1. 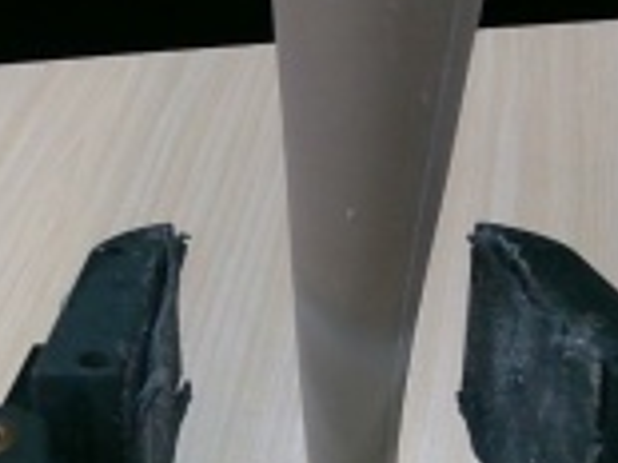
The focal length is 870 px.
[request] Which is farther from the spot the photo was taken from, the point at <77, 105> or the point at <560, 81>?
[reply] point at <77, 105>
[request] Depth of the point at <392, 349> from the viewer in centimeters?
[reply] 8.9
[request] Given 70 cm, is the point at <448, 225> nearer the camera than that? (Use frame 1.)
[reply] yes
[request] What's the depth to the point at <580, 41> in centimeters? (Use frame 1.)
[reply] 44.5
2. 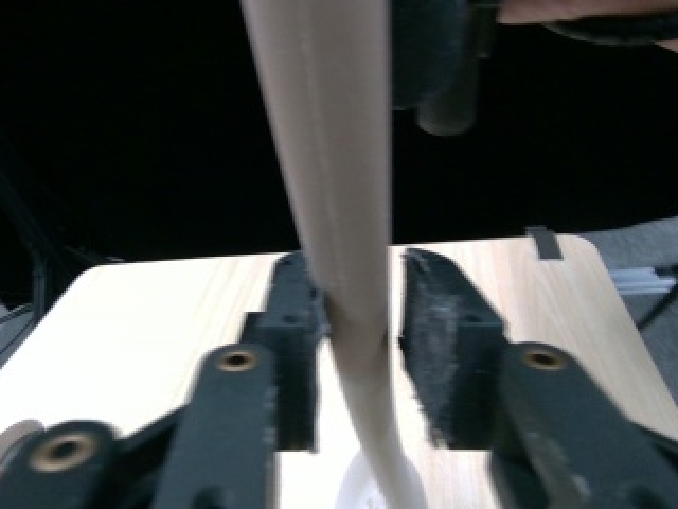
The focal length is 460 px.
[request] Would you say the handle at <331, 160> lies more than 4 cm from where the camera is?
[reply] yes
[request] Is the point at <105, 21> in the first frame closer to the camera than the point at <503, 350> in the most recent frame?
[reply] no
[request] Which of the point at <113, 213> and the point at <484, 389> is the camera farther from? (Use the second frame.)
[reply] point at <113, 213>
